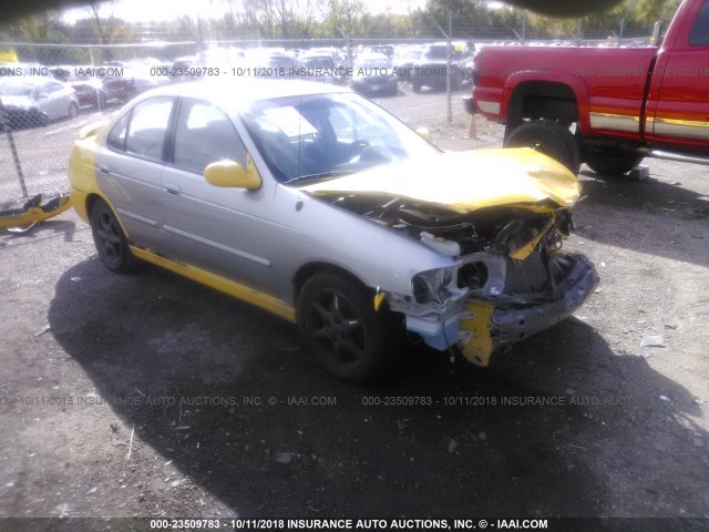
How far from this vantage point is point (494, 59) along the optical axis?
727 centimetres

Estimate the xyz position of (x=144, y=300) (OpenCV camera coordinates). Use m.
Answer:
(-1.66, 0.28, 4.68)

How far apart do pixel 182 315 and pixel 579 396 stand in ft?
9.20

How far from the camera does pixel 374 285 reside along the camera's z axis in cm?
306

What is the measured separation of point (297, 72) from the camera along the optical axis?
11.5 meters

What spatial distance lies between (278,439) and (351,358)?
0.64 m

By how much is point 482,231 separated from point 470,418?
1.03 metres

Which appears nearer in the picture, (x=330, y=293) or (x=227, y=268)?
(x=330, y=293)

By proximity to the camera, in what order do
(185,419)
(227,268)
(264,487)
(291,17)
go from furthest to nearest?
1. (227,268)
2. (185,419)
3. (264,487)
4. (291,17)

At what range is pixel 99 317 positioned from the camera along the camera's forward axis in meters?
4.45

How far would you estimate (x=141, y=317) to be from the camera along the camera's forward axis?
441 cm

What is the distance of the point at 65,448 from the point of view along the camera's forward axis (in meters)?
3.08

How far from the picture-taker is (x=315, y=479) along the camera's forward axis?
9.19 ft

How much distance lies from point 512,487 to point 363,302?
3.80 feet

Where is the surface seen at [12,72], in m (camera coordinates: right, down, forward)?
(-5.01, -2.83, 8.70)

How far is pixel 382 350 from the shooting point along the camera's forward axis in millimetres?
3223

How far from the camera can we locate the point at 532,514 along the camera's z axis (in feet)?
8.38

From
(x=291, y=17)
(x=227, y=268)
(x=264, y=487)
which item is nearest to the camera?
(x=291, y=17)

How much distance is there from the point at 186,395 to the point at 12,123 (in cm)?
1084

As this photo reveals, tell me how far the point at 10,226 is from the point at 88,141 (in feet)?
6.73

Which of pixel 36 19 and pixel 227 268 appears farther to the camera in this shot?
pixel 227 268

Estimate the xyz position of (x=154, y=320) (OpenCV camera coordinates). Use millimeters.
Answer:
(-1470, 403, 4363)
